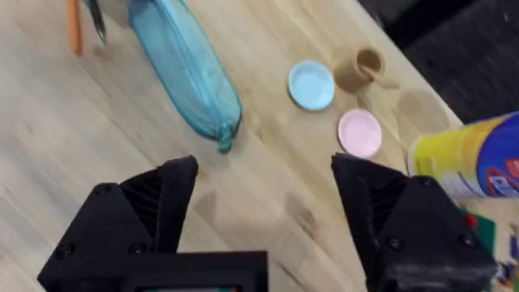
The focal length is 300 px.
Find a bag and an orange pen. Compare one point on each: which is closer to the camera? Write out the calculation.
Bag: at (173, 40), depth: about 34.3 cm
Orange pen: at (75, 36), depth: about 39.3 cm
Comparison: 34.3 < 39.3
Closer to the camera: bag
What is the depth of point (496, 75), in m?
1.81
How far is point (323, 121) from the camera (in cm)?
48.0
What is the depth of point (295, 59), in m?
0.48
